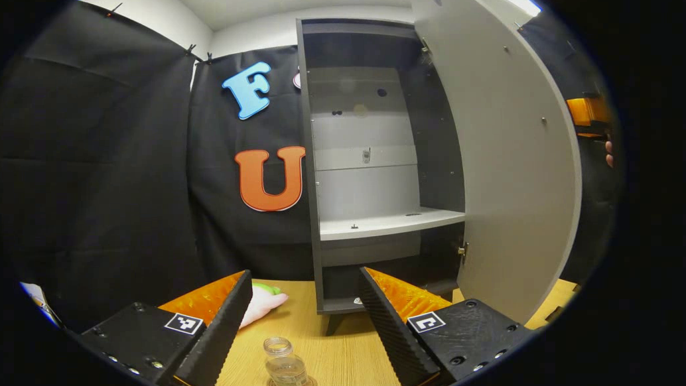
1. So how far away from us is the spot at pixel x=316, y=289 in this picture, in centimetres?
About 41.3 centimetres.
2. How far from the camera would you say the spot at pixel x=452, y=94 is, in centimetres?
About 42.8 centimetres.
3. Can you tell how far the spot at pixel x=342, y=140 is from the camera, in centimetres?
About 68.4 centimetres.
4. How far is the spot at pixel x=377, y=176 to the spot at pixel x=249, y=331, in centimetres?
About 68.5 centimetres.
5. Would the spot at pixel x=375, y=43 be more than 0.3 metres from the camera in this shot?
Yes.
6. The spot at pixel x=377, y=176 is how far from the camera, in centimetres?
About 70.4 centimetres.
